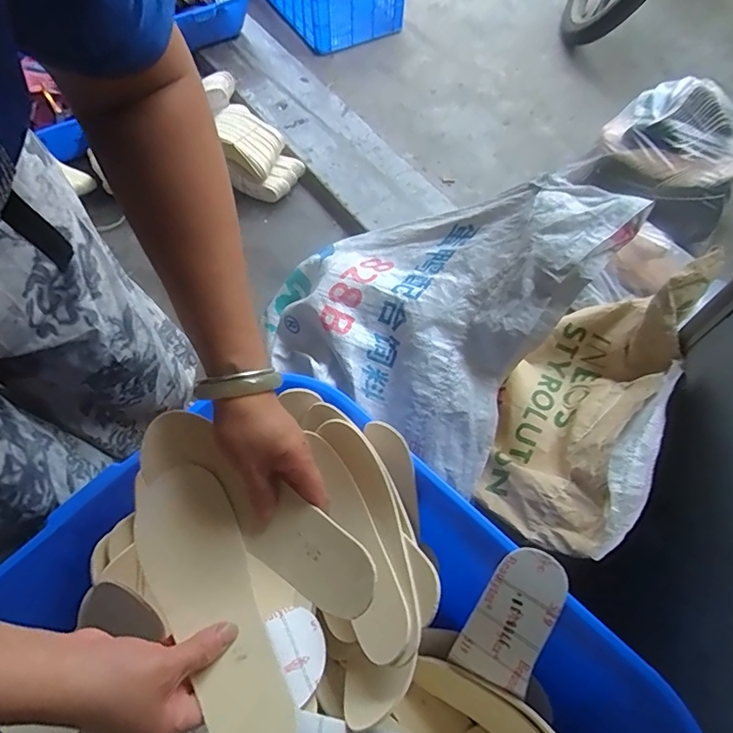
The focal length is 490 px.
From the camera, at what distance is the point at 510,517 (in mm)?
575

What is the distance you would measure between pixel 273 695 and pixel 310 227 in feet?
4.469

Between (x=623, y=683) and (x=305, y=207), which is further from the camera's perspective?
(x=305, y=207)

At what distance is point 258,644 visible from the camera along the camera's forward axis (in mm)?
371

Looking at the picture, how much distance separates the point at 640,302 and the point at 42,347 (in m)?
0.773

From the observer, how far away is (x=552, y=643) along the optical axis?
0.458 meters

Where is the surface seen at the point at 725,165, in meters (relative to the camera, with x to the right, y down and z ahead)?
(0.995, -0.557, 1.352)

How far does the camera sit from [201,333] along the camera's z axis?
1.229 feet

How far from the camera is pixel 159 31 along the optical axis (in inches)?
11.38

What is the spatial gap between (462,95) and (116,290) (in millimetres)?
1725

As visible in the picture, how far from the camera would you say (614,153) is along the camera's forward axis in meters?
1.474

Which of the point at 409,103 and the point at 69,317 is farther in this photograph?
the point at 409,103

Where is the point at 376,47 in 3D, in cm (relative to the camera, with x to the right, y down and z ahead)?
(4.1, -131.7, 201.3)

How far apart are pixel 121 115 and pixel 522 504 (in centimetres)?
53.9

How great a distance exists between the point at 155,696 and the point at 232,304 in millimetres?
272

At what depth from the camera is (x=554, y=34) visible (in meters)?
2.099

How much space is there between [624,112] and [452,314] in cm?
134.0

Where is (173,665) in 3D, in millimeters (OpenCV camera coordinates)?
(-131, 202, 330)

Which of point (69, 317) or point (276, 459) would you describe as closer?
point (276, 459)

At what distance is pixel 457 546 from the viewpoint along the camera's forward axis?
50.1cm

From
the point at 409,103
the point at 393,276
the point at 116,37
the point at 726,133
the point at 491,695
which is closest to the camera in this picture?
the point at 116,37

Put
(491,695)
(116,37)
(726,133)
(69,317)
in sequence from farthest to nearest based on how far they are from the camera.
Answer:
(726,133) → (69,317) → (491,695) → (116,37)

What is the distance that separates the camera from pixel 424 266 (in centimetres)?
68.1
